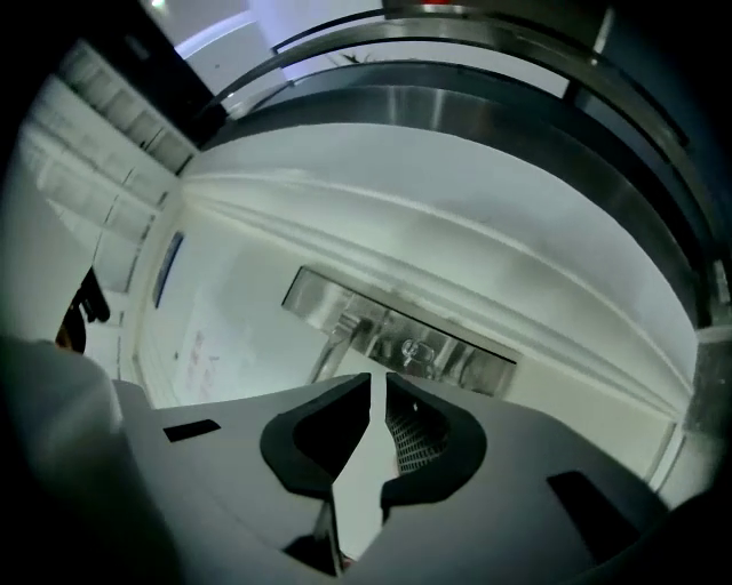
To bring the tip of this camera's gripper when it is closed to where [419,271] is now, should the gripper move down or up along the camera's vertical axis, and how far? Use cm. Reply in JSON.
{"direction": "up", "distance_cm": 7.4}

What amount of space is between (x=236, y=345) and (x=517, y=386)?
0.430 metres

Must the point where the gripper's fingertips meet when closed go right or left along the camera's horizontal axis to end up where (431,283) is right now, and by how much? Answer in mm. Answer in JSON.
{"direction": "right", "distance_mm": 74}

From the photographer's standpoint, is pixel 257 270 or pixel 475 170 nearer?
pixel 475 170

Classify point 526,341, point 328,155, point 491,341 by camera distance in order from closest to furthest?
point 526,341 → point 491,341 → point 328,155

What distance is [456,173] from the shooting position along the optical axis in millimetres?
197

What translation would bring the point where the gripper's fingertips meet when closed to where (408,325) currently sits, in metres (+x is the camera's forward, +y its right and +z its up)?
(0.089, 0.054, 0.013)

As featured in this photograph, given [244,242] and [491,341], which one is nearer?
[491,341]

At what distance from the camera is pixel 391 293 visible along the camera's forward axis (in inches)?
7.86

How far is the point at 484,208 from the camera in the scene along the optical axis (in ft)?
0.574

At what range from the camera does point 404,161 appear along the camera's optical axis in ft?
0.705

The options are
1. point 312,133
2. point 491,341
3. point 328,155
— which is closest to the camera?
point 491,341

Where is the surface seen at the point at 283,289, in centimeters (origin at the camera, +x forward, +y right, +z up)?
(25.7, -13.5, 0.1)

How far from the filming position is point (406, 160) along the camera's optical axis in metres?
0.215

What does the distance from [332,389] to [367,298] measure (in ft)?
0.443

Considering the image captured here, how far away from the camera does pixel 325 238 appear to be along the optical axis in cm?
21.6

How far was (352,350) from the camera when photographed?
0.697ft

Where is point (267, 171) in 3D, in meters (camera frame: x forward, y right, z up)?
(0.263, -0.192, 0.226)

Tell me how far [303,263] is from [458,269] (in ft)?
0.700

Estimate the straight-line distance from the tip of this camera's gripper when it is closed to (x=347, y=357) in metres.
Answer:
0.115

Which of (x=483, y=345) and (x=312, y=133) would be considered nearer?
(x=483, y=345)

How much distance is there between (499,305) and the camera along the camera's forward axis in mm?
155

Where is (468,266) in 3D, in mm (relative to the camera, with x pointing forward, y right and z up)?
(164, 104, 25)

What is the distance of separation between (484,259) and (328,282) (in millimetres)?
190

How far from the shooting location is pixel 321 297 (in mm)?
231

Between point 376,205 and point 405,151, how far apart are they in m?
0.129

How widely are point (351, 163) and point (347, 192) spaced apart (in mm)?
79
